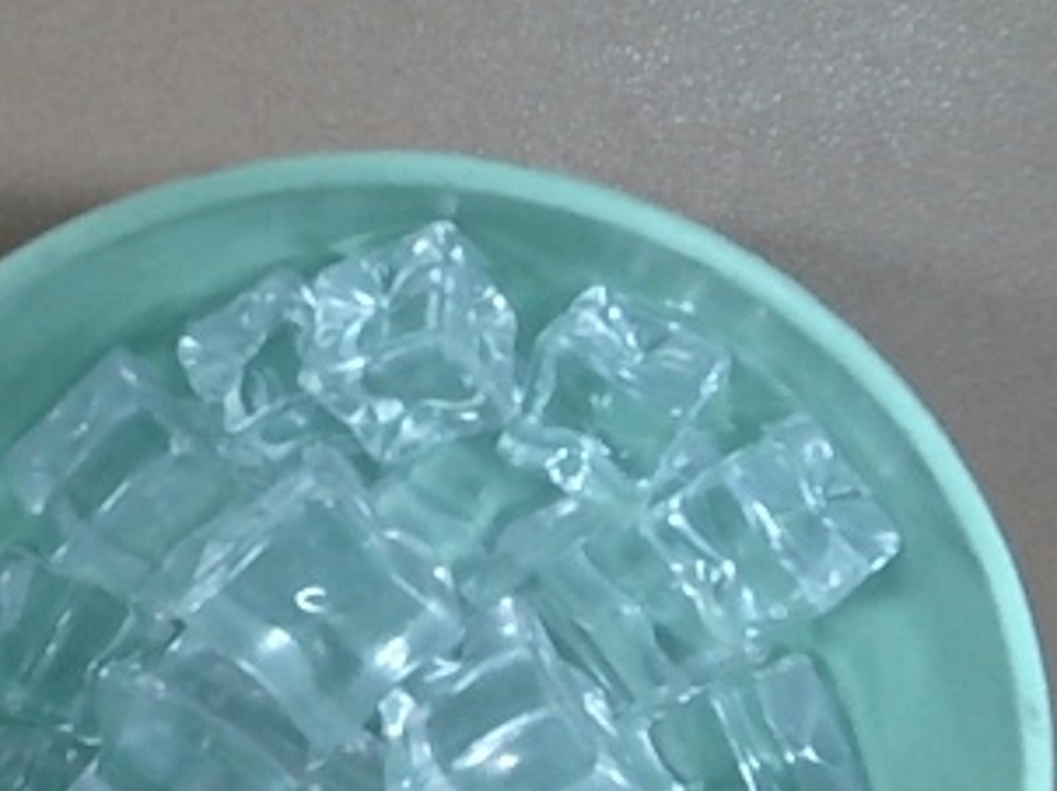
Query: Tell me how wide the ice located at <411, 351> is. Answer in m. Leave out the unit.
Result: 0.024
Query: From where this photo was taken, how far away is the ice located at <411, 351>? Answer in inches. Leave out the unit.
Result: 5.9
